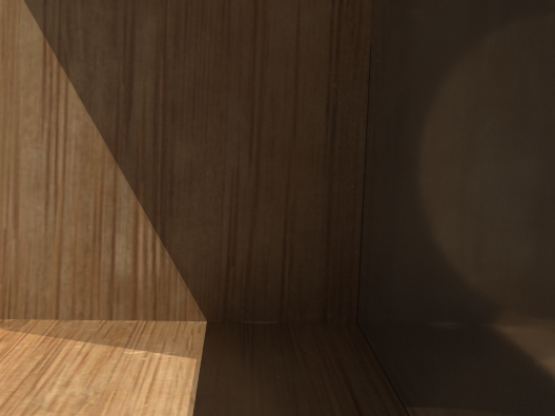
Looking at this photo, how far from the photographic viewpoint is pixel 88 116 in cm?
62

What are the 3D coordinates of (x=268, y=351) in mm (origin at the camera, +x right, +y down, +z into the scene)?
(-4, 84, 559)

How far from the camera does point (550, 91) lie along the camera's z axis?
25cm

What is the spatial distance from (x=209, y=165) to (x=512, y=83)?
36 centimetres

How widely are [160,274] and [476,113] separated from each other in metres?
0.34

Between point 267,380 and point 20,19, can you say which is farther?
point 20,19

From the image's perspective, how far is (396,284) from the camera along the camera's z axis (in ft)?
1.60

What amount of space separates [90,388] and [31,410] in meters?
0.04

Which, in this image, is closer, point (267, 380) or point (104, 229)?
point (267, 380)

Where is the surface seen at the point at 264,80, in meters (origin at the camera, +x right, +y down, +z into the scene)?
(-0.01, -0.09, 0.62)

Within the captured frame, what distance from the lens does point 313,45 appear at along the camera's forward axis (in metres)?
0.62

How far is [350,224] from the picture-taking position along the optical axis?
63 centimetres

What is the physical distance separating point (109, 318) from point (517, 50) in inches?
16.2

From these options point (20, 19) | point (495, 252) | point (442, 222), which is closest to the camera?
point (495, 252)

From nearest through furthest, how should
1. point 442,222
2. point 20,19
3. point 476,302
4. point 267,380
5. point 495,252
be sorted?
point 495,252
point 476,302
point 442,222
point 267,380
point 20,19

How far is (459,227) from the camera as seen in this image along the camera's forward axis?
0.35m

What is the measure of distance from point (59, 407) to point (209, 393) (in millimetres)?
70

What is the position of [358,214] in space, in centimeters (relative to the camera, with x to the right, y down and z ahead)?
(6, 0, 63)

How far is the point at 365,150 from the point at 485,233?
0.31m

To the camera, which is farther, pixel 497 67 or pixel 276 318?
pixel 276 318

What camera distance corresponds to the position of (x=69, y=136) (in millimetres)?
617

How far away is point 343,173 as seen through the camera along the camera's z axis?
2.06ft

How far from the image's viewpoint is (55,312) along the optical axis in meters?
0.63
